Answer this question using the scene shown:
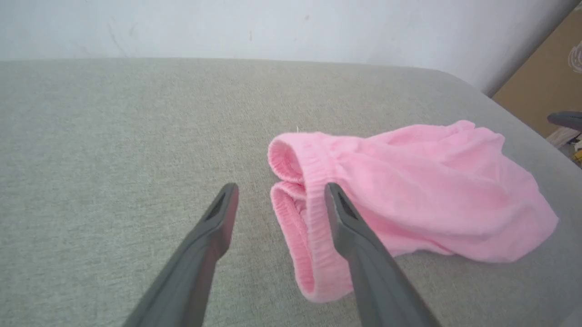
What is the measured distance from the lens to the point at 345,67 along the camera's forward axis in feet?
1.429

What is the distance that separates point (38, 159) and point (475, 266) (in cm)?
38.4

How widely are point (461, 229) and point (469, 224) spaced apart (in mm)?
12

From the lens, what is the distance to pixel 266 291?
0.153 metres

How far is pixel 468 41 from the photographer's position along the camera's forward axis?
27.78 inches

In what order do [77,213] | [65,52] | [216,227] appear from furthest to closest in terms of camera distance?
[65,52] → [77,213] → [216,227]

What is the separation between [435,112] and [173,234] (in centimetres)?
40.0

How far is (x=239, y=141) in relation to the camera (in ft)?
0.740

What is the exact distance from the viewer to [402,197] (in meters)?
0.171

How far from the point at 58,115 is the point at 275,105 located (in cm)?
22.4

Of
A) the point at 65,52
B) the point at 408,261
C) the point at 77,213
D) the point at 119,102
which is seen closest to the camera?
the point at 77,213

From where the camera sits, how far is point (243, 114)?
0.258 metres

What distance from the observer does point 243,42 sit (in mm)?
506

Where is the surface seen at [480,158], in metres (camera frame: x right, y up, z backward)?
(0.215, 0.000, -0.247)

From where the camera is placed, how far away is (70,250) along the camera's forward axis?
0.141 m

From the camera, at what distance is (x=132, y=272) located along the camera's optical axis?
142mm

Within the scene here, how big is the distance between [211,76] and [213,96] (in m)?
0.057

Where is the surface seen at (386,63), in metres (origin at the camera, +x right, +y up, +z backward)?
(0.296, 0.289, -0.679)

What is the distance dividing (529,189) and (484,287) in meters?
0.141

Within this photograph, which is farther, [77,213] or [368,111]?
[368,111]

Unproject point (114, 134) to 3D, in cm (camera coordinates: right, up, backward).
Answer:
(-16.3, 2.3, -20.7)

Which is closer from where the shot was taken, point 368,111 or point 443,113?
point 368,111
